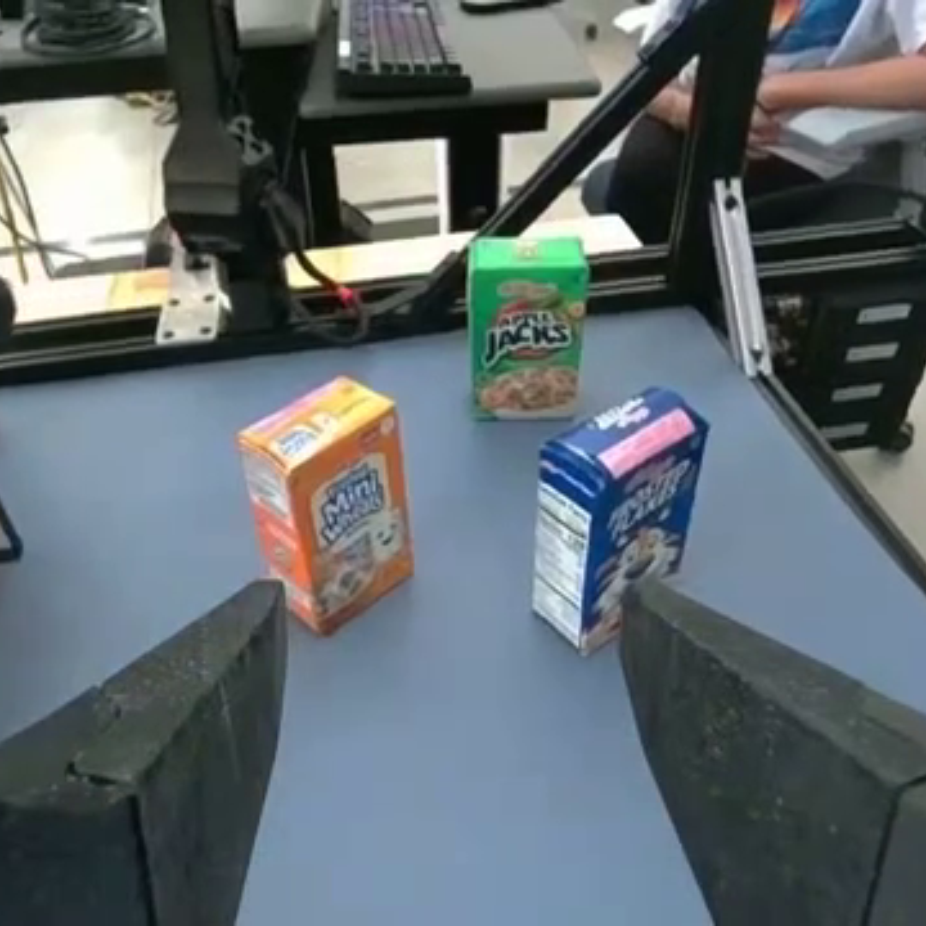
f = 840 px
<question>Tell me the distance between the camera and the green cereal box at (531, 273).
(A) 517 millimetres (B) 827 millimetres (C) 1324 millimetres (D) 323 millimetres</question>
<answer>A</answer>
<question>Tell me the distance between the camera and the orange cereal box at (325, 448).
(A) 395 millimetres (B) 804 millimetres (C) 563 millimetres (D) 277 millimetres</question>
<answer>A</answer>
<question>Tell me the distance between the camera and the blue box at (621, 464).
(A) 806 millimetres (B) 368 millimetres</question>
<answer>B</answer>
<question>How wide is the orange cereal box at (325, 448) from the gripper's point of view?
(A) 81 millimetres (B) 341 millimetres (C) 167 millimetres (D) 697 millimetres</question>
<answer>A</answer>
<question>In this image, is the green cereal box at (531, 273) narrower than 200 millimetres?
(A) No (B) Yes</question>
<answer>B</answer>
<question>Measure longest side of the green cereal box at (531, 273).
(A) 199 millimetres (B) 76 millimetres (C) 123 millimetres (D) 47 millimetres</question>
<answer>C</answer>
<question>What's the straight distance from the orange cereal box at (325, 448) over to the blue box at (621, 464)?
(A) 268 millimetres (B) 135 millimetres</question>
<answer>B</answer>
